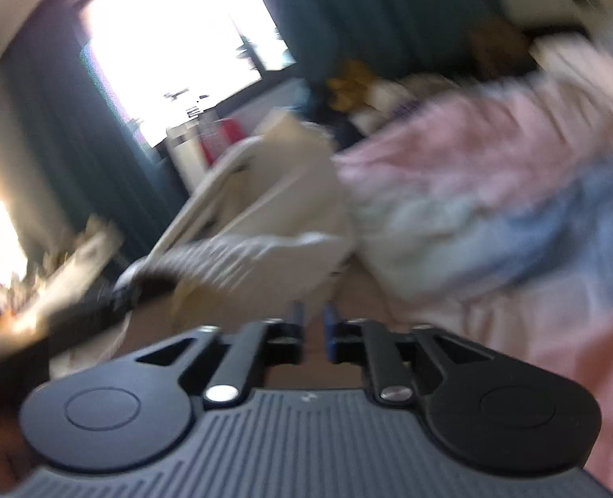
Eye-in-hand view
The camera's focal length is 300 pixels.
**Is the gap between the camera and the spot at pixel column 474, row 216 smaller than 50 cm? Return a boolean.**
True

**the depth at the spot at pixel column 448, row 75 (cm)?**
121.0 cm.

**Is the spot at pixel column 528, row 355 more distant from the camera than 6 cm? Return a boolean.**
True

